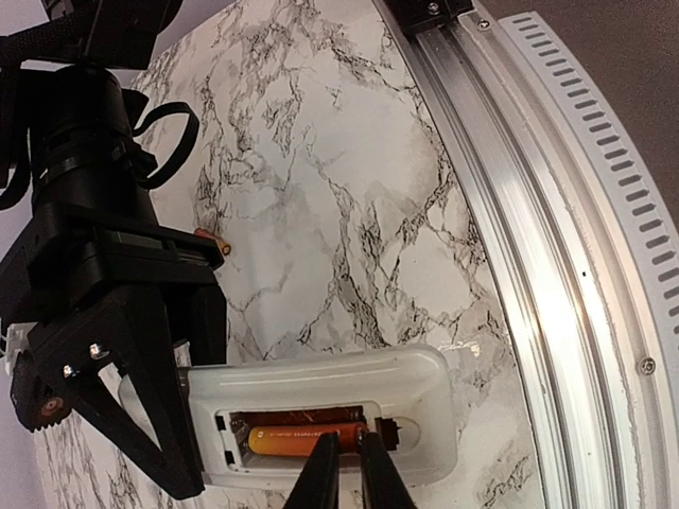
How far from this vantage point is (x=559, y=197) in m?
0.193

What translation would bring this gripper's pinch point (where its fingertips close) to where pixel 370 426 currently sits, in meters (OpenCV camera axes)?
(0.006, -0.004, 0.007)

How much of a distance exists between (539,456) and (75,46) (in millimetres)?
302

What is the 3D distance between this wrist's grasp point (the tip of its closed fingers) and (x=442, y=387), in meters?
0.032

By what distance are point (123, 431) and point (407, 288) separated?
0.173 m

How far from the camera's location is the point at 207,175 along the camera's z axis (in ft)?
1.056

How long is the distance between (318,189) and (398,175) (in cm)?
6.1

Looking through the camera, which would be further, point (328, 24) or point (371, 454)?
point (328, 24)

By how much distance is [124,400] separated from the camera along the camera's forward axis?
117mm

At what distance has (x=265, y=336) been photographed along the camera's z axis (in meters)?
0.253

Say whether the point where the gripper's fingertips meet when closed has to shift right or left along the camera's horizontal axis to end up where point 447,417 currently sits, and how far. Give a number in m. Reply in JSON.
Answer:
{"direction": "right", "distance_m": 0.029}

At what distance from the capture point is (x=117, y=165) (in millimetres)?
125

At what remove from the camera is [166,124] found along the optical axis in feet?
1.258

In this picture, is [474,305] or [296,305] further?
[296,305]

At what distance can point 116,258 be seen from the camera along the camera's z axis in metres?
0.096

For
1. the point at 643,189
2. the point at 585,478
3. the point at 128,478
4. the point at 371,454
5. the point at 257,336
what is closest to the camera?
the point at 371,454

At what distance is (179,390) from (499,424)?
0.552 ft

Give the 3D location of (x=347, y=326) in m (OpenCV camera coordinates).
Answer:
(0.001, 0.041, 0.230)

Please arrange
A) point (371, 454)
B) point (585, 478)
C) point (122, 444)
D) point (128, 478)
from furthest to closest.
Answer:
point (128, 478)
point (585, 478)
point (122, 444)
point (371, 454)

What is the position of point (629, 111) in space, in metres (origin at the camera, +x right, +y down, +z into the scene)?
(0.198, -0.105, 0.180)

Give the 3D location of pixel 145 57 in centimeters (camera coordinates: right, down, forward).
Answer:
(-8.9, -9.1, 12.4)

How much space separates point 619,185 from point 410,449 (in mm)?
202

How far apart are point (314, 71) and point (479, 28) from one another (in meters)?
0.153

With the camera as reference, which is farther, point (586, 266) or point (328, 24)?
point (328, 24)

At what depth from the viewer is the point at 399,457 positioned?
0.323 ft

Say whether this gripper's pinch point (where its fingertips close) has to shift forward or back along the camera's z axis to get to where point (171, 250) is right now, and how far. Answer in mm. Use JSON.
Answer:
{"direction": "forward", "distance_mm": 35}

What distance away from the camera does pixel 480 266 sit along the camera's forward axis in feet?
0.672
